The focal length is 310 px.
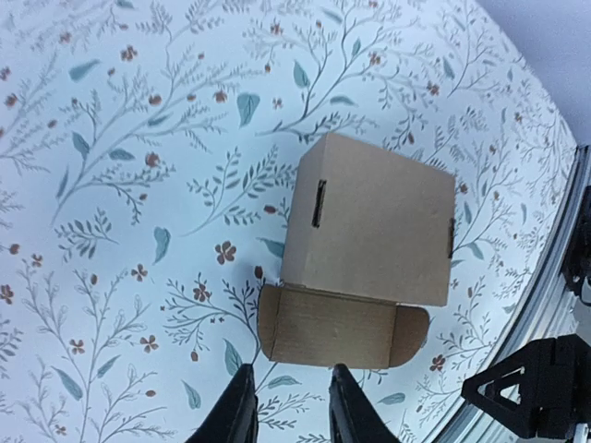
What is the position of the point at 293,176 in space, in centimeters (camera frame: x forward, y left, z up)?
(25.4, 0.0, 3.2)

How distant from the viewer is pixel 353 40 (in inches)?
11.51

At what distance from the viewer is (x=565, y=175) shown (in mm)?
368

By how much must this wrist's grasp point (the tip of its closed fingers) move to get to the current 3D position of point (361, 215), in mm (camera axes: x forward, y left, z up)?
(103, -43, 53)

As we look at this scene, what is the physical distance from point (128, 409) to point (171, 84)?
27.2 centimetres

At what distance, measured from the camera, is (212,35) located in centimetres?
25.5

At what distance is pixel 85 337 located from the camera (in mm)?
196

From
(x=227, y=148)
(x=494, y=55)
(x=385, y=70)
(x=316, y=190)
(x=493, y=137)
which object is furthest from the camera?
(x=494, y=55)

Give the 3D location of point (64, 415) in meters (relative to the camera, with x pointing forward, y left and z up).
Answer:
(0.178, 0.192, -0.167)

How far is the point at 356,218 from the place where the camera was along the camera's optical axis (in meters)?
0.19

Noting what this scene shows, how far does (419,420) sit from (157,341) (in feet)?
0.84

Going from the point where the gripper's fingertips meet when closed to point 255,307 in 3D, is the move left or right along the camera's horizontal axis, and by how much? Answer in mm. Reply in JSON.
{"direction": "left", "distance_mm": 29}

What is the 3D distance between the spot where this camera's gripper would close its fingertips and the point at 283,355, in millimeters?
145

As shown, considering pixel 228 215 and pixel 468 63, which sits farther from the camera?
pixel 468 63

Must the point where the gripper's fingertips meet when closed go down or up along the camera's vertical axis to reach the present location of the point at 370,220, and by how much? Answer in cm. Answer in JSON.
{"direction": "up", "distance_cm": 5.0}

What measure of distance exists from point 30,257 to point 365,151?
10.67 inches

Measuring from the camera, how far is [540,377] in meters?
0.14

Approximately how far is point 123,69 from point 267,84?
0.13 metres

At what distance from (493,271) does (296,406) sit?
0.25m

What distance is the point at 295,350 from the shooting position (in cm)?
23.0

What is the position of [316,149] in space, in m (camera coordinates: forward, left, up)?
(0.214, -0.016, 0.046)

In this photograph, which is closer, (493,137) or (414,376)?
(414,376)

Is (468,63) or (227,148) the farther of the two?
(468,63)

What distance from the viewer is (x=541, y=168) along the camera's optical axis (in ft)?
1.14

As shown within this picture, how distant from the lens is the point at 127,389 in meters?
0.20

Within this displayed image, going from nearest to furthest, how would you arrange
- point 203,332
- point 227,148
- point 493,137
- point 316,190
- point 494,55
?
point 316,190 < point 203,332 < point 227,148 < point 493,137 < point 494,55

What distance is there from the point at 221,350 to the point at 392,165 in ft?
0.61
